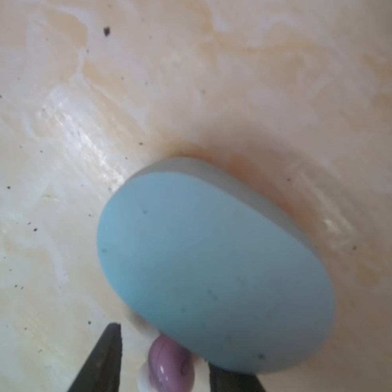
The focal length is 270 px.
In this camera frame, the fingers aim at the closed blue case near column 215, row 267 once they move up.
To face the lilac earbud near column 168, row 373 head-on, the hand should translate 0.2 cm right and 0.5 cm down.
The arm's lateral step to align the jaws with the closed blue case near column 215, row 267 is 1.2 cm right.
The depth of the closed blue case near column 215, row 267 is 6.2 cm.
